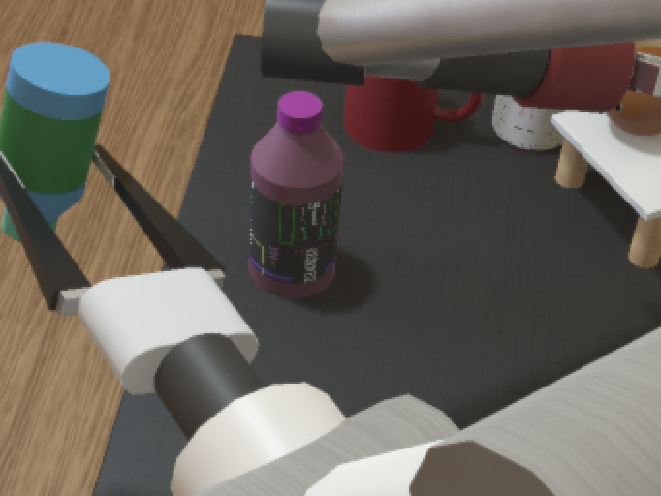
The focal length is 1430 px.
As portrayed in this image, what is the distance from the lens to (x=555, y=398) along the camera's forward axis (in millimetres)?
385

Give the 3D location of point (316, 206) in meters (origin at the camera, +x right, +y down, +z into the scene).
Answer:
(-0.010, -0.029, 0.990)

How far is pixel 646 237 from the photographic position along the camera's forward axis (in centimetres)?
107.0

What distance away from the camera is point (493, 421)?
0.390 m

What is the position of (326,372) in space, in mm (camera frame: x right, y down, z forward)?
(-3, 87, 992)

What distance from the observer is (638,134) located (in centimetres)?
108.9

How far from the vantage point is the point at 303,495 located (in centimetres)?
54.6

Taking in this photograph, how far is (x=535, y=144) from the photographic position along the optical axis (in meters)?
1.176

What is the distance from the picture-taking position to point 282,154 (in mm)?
972

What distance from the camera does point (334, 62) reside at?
0.781 metres

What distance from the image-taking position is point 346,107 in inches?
46.54
